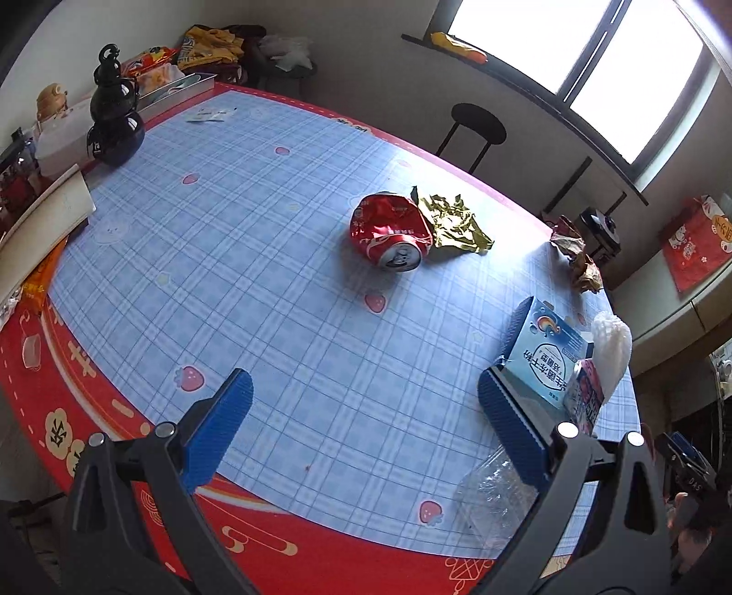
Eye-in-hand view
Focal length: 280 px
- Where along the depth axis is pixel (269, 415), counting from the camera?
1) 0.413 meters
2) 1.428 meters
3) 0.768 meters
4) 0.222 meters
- 4
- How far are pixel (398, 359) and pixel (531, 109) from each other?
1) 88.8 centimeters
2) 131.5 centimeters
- 2
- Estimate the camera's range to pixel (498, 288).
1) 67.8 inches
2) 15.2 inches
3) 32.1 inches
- 2
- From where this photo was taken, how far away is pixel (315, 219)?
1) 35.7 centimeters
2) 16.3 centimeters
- 1
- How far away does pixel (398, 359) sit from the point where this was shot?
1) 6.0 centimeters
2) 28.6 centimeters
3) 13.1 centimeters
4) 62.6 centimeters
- 2
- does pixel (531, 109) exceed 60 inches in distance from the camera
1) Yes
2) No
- 2
